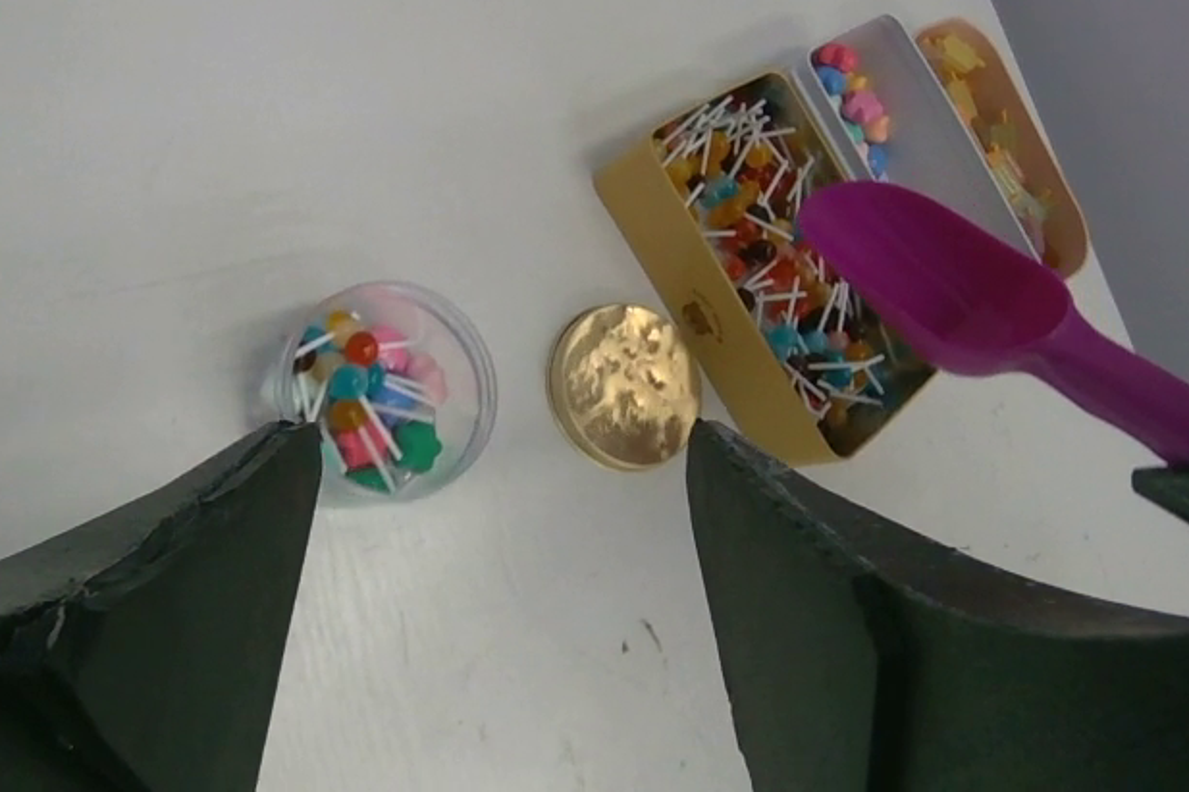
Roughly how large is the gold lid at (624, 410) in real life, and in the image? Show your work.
Physical size: about 8.1 cm
Opposite edges: (624, 305), (624, 469)
Apparent size = 469 - 305 = 164 px
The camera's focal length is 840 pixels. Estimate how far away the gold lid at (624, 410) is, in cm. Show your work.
Depth = focal length * physical size / apparent size = 840 * 8.1 / 164 = 41.5 cm
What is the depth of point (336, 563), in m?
0.34
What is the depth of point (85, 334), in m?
0.32
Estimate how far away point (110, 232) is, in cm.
33.3
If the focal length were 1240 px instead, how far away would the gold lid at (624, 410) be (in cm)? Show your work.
Depth = focal length * physical size / apparent size = 1240 * 8.1 / 164 = 61.2 cm
